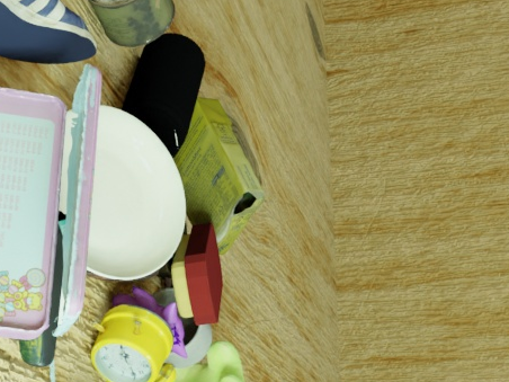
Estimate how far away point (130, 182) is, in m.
1.026
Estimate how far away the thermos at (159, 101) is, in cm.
128.6
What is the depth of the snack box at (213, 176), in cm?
132.8
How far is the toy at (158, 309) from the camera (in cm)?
116.5
